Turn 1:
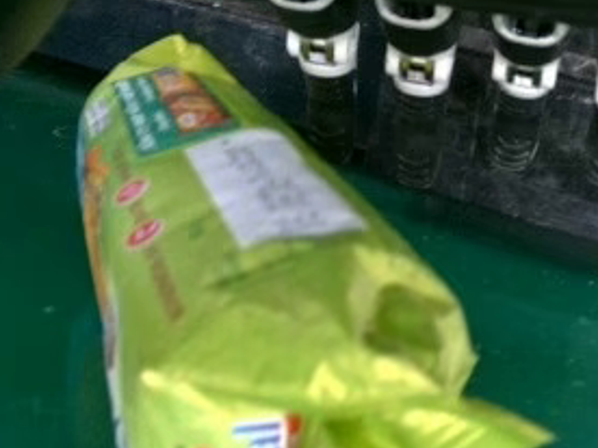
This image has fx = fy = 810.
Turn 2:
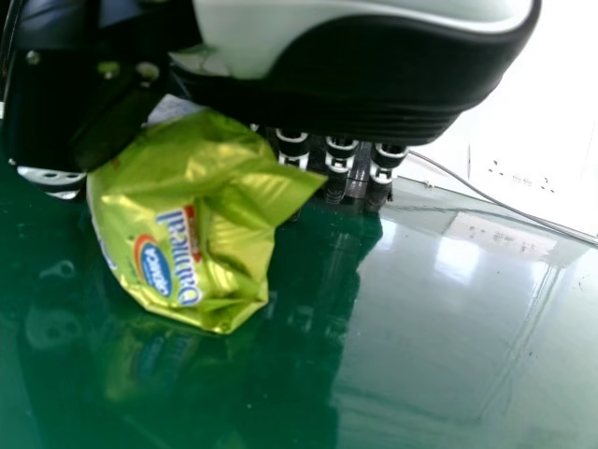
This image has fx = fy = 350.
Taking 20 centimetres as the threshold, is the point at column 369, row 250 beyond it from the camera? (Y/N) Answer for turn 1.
N
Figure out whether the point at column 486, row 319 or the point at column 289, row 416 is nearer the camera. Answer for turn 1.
point at column 289, row 416
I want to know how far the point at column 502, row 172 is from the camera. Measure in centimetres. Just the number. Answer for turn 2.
57.1
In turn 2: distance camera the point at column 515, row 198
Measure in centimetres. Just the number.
57.8
